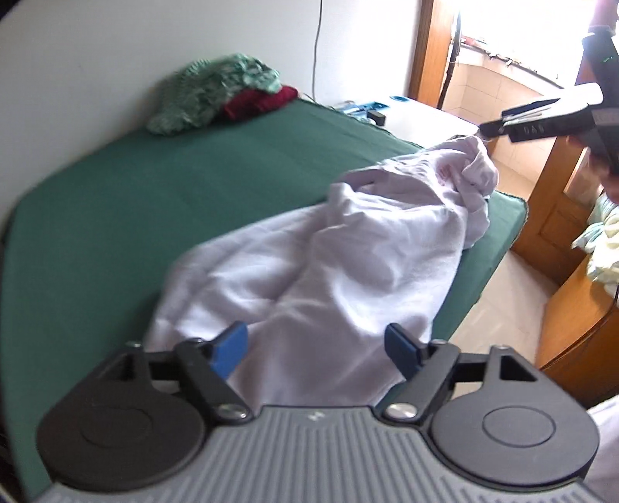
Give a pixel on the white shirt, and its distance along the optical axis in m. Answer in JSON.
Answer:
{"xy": [329, 255], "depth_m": 0.209}

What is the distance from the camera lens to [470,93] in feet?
6.382

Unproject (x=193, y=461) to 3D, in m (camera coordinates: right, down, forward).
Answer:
(-0.024, 0.040, 0.042)

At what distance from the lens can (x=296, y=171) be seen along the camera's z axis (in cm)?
41.7

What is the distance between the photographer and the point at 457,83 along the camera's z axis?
1837 millimetres

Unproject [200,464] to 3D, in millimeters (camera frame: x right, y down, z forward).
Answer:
(-22, 40, 41)

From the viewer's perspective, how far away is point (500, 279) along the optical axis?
4.139 feet

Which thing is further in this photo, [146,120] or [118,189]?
[146,120]

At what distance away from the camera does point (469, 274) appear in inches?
11.43

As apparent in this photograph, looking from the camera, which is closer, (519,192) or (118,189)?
(118,189)

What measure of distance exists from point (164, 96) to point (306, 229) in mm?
580

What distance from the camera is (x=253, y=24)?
1.970 feet

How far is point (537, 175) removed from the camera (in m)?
1.900

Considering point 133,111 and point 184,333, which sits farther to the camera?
point 133,111

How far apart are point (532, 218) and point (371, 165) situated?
1316 millimetres

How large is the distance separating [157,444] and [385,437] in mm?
48

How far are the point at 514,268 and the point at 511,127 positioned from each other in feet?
4.511

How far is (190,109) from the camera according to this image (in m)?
0.520
